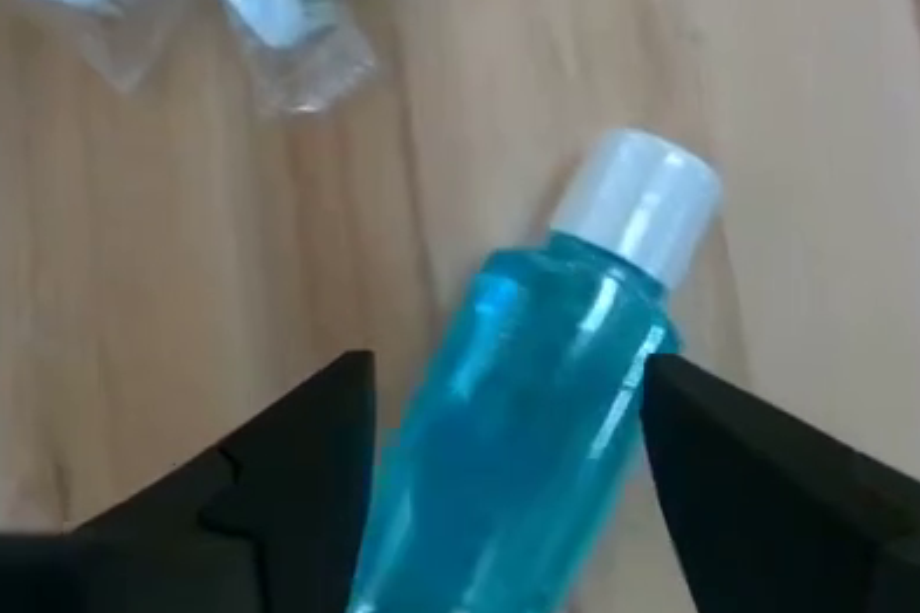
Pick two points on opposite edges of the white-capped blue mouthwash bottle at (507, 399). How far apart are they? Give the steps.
Physical size ~ 3.6 cm
Edge pixels: (432, 362), (631, 462)
Size in pixels = sqrt((631 - 432)**2 + (462 - 362)**2) = 223 px
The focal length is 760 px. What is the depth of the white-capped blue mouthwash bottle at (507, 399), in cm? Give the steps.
Depth = focal length * physical size / size in pixels = 760 * 3.6 / 223 = 12.3 cm
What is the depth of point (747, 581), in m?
0.076
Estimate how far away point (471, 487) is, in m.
0.119
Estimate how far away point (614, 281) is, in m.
0.123
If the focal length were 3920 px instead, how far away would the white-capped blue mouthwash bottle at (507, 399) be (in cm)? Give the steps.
Depth = focal length * physical size / size in pixels = 3920 * 3.6 / 223 = 63.3 cm
